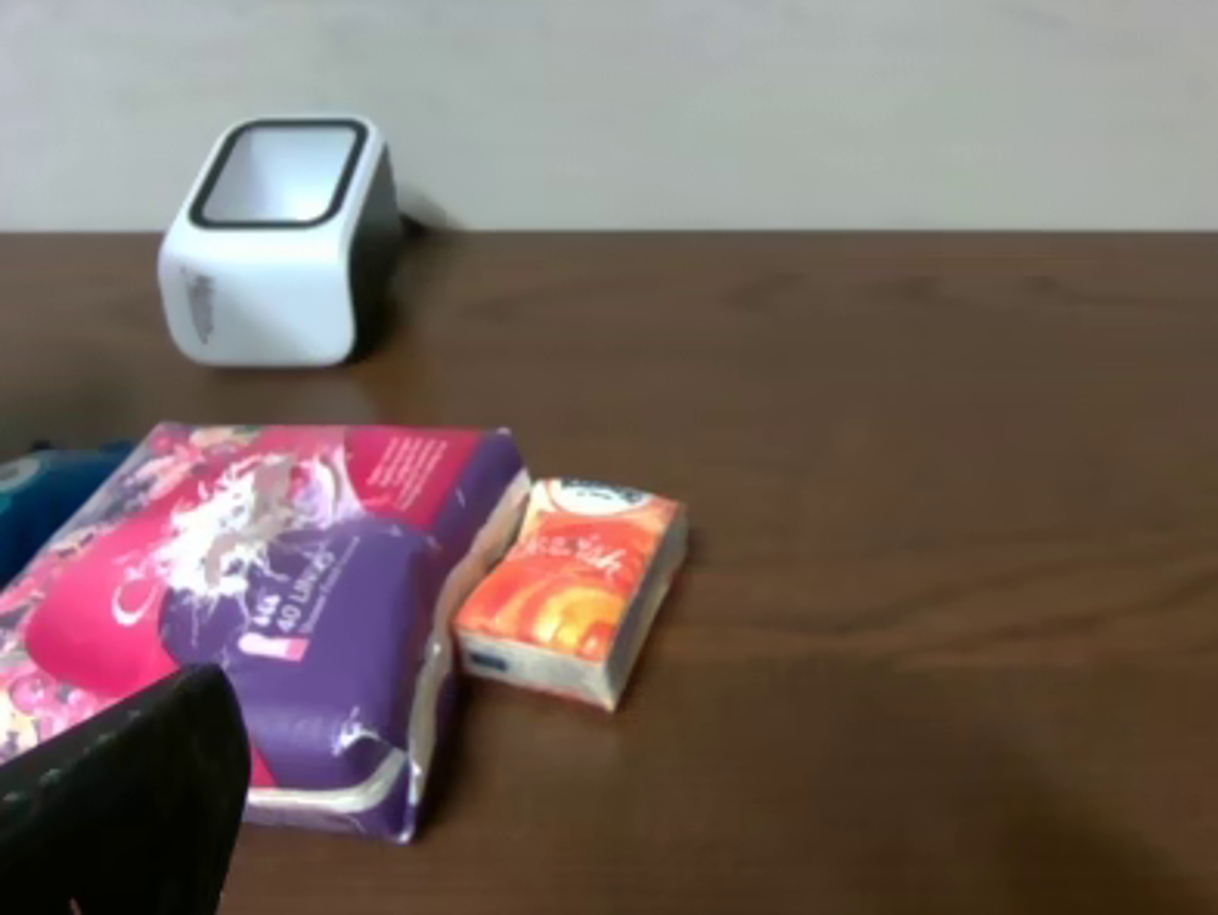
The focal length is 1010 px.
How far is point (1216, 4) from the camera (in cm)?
53.1
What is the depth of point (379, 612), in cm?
26.0
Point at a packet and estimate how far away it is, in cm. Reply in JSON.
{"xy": [553, 618], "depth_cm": 28.8}
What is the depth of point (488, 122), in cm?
56.9
